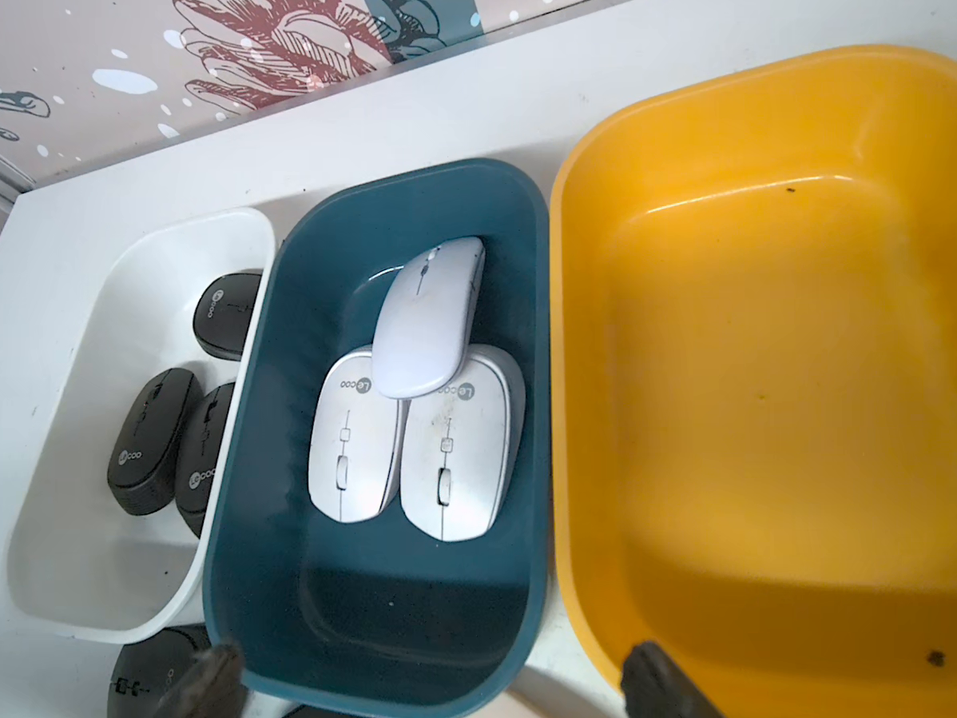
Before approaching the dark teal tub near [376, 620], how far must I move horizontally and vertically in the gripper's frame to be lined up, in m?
0.031 left, 0.148 down
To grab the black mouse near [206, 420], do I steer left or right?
left
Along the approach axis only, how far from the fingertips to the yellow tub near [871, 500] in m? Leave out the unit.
0.110
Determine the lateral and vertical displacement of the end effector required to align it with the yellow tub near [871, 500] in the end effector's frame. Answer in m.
0.176 right, 0.056 down
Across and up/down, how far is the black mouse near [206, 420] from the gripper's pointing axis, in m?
0.151 left, 0.100 down
